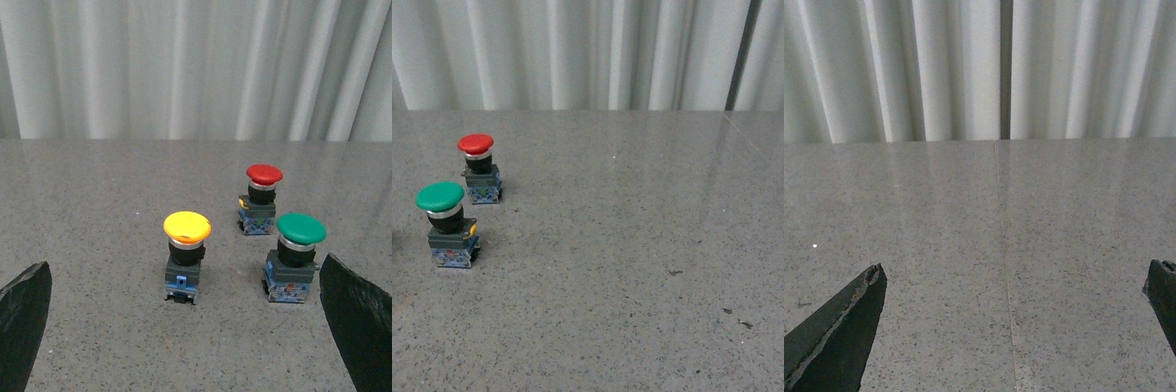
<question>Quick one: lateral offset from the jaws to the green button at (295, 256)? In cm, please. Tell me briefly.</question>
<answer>11.1 centimeters right, approximately.</answer>
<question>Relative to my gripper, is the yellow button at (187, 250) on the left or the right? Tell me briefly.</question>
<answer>Right, no doubt.</answer>
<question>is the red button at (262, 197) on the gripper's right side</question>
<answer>yes</answer>
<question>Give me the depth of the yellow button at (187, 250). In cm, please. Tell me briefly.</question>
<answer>26.0 centimeters or so.</answer>
